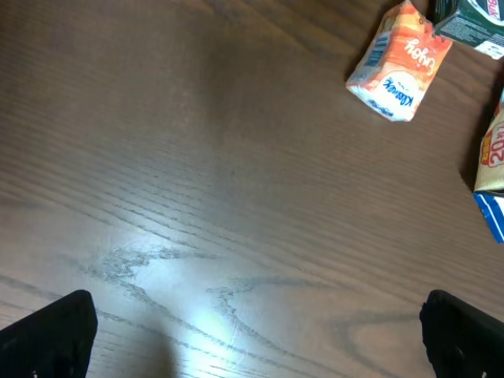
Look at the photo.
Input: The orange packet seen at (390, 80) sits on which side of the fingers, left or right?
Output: Right.
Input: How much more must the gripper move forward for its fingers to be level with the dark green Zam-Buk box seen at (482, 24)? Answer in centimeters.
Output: 19.4 centimeters.
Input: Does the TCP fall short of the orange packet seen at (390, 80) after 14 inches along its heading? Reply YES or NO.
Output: NO.
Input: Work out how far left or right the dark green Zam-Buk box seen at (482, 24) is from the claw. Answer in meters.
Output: 0.160 meters to the right.
